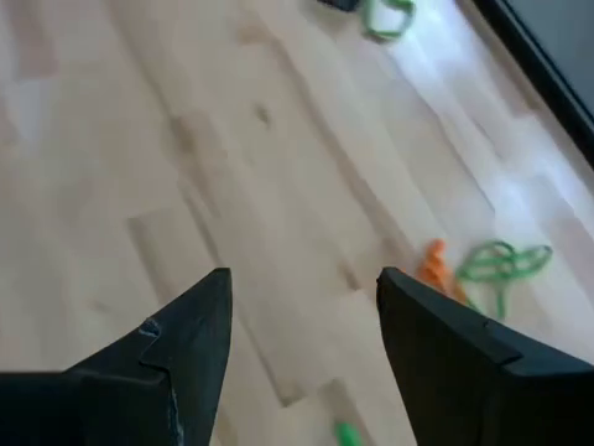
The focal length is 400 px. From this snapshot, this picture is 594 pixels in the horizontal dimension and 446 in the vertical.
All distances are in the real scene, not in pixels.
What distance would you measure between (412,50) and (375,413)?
12.45 inches

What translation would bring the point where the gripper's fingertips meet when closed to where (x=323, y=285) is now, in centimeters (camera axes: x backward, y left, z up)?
(-17.7, -1.4, -2.6)

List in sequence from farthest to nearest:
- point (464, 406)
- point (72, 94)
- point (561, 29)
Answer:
point (561, 29)
point (72, 94)
point (464, 406)

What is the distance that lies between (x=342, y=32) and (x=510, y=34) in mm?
178

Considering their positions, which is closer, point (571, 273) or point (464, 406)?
point (464, 406)

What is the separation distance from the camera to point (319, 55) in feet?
1.164

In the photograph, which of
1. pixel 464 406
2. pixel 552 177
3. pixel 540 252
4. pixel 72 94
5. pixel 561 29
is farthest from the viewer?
pixel 561 29

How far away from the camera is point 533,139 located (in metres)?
0.386

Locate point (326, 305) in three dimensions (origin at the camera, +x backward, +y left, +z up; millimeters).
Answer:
(-283, -20, -57)

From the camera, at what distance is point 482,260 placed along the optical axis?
327 millimetres

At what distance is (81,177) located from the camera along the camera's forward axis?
0.874 feet

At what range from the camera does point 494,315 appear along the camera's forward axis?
1.028 ft

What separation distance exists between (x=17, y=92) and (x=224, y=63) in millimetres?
154

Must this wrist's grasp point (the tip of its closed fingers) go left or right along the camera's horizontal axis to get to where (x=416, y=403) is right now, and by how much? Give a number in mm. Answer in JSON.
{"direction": "right", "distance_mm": 21}

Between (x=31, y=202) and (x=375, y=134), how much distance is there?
263 mm

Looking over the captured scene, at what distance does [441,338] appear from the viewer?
76 mm

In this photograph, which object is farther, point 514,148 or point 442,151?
point 514,148

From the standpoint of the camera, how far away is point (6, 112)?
10.52 inches

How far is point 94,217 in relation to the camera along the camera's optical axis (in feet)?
0.854

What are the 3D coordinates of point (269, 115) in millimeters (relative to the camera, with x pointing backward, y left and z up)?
(-321, 23, 86)

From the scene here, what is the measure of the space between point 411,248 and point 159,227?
18.8 centimetres

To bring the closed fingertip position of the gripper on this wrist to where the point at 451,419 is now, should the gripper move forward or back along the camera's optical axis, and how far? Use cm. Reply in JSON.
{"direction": "back", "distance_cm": 3.6}

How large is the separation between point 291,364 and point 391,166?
0.176 meters

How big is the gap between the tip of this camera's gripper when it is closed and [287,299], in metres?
0.171

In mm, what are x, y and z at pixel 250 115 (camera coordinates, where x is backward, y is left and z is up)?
(-317, 37, 85)

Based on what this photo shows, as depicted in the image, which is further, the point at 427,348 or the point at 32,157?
the point at 32,157

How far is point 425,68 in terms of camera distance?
380 mm
